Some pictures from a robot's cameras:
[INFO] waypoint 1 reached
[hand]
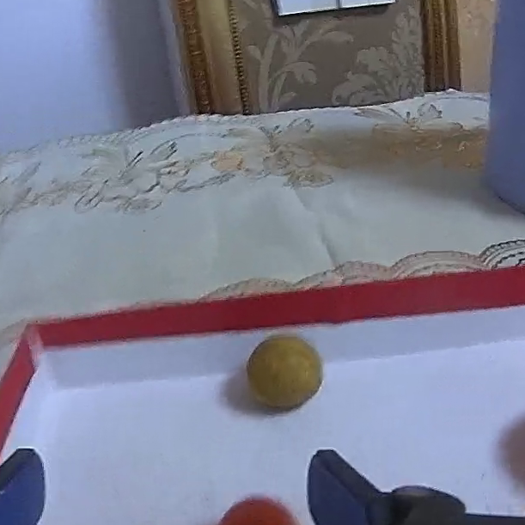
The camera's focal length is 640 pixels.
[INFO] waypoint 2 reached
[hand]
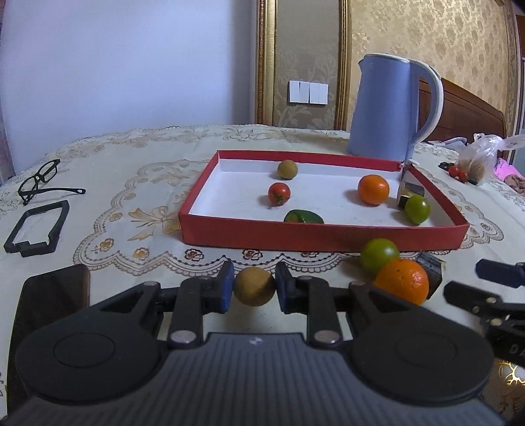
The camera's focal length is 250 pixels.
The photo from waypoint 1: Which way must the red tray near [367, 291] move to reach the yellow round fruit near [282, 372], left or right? Left.
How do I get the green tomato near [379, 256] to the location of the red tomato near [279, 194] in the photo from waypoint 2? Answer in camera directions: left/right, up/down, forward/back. Left by 72 millimeters / up by 54 millimeters / forward by 102 millimeters.
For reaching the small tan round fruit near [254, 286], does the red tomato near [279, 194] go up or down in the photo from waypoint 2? Down.
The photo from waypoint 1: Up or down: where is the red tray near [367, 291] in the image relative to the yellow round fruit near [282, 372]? Up.
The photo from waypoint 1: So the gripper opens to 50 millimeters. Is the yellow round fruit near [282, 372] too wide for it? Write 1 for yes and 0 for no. 0
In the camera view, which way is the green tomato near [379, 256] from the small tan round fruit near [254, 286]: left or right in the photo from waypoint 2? Right.
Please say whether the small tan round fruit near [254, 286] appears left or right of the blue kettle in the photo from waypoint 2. Left.
